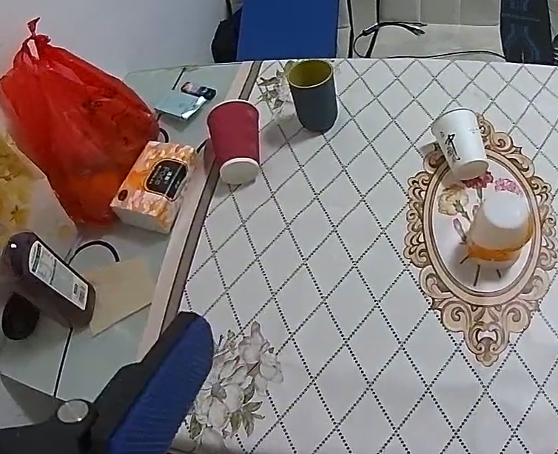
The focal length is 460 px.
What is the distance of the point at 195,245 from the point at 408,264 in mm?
315

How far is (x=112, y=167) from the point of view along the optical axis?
722mm

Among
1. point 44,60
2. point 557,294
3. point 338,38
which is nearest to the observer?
point 557,294

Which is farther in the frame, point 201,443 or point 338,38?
point 338,38

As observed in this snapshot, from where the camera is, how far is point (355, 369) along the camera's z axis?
1.735ft

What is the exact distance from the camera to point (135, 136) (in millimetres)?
748

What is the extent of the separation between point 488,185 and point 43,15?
842mm

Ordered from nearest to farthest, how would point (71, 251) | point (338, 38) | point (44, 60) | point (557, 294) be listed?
point (557, 294), point (44, 60), point (71, 251), point (338, 38)

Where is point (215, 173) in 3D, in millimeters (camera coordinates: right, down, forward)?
(-107, -86, 751)

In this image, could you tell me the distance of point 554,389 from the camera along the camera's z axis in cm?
44.4

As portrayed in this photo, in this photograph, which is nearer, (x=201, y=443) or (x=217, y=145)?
(x=201, y=443)

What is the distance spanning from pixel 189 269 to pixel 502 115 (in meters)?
0.569

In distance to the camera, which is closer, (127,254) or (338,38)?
(127,254)

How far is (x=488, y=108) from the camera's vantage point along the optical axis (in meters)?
0.696

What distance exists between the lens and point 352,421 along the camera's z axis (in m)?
0.496

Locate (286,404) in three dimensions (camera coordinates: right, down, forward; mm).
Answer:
(0, 216, 527)

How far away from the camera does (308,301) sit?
59.3cm

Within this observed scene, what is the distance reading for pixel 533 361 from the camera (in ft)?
1.549

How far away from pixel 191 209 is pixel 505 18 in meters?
1.718

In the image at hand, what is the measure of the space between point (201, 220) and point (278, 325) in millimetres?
218

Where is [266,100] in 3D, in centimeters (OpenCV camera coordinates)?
(-2.8, -23.3, 82.2)

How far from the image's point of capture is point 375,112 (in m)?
0.745

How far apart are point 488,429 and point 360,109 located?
551 mm
